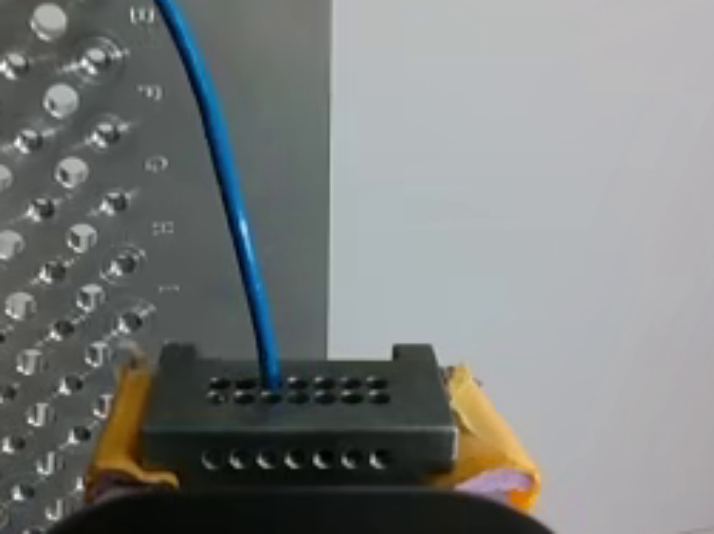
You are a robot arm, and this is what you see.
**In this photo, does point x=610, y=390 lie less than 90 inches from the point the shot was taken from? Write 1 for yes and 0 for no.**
1

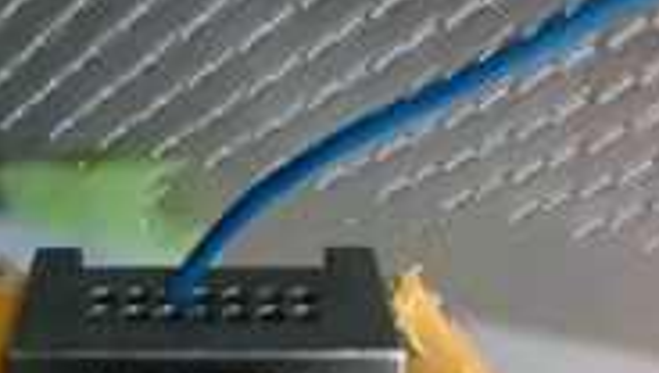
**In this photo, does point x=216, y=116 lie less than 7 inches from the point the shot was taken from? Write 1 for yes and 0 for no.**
0

